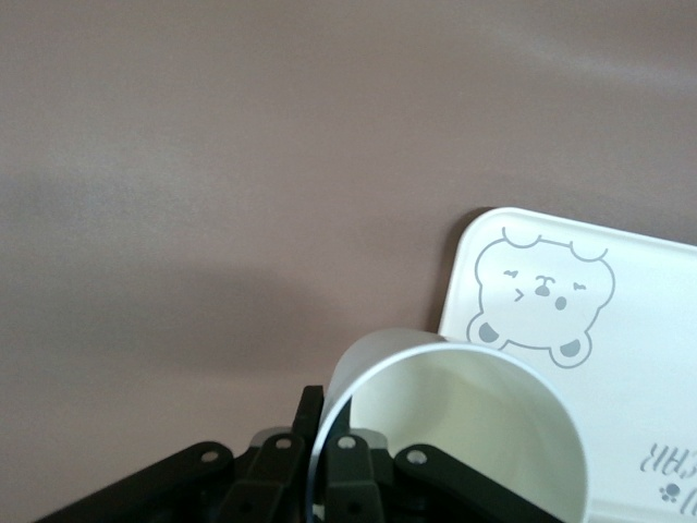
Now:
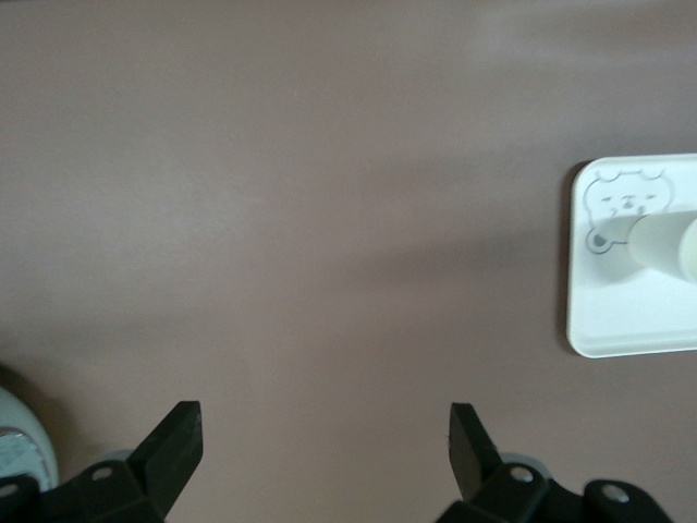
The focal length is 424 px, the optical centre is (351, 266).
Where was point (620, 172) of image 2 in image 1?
[539, 238]
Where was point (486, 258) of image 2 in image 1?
[306, 317]
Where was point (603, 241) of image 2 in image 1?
[494, 335]
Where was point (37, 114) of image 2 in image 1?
out of view
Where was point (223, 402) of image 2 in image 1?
out of view
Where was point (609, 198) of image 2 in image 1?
[515, 273]
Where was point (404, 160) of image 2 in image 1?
[206, 137]
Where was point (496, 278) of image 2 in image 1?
[316, 351]
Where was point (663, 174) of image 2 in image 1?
[603, 258]
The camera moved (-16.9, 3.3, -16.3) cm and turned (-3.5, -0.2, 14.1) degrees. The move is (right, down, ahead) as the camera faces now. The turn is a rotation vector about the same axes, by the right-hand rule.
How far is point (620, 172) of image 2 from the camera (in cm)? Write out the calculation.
Same point in image 1: (539, 238)
Lens distortion: small
Without the rotation = (539, 238) rotated by (3.5, 0.2, -14.1) degrees = (527, 166)
Shift in x = 527 - 620 = -93 px
Pixels from centre = 527 - 351 = 176 px
Depth = (focal length · move right - pixels from centre · move ahead) / shift = (424 · (-16.9) - 176 · (-16.3)) / (-93) = (-7165.6 - (-2868.8)) / (-93) = -4296.8 / (-93) = 46.2 cm
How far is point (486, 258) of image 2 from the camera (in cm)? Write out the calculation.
Same point in image 1: (306, 317)
Lens distortion: small
Without the rotation = (306, 317) rotated by (3.5, 0.2, -14.1) degrees = (318, 300)
Shift in x = 318 - 486 = -168 px
Pixels from centre = 318 - 351 = -33 px
Depth = (focal length · move right - pixels from centre · move ahead) / shift = (424 · (-16.9) - (-33) · (-16.3)) / (-168) = (-7165.6 - 537.9) / (-168) = -7703.5 / (-168) = 45.9 cm
